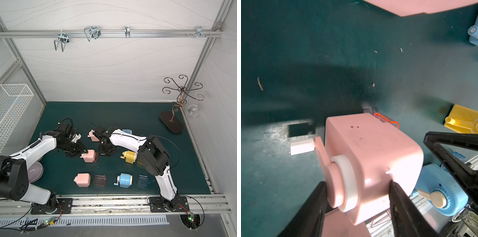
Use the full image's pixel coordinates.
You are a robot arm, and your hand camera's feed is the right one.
* **left-right and up-down from the tool axis to the pink pencil sharpener located at (371,147):** right: 9 millimetres; up: 28 millimetres
* **forward distance from the fingertips along the approach axis to the pink pencil sharpener located at (371,147):** 11 millimetres
